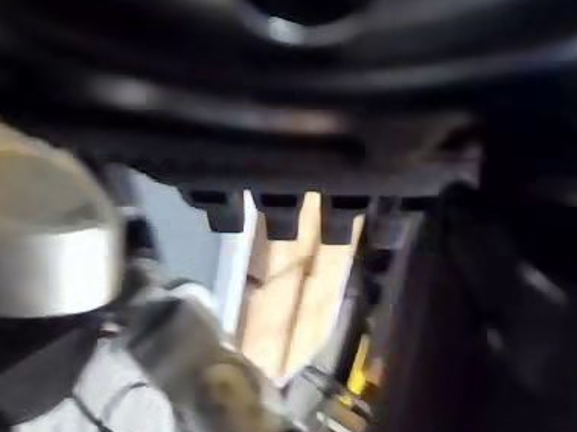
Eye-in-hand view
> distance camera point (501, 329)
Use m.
0.045 meters
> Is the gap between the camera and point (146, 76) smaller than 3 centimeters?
no
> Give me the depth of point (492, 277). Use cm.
4.6 centimeters
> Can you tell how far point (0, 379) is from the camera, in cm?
14.5 centimeters
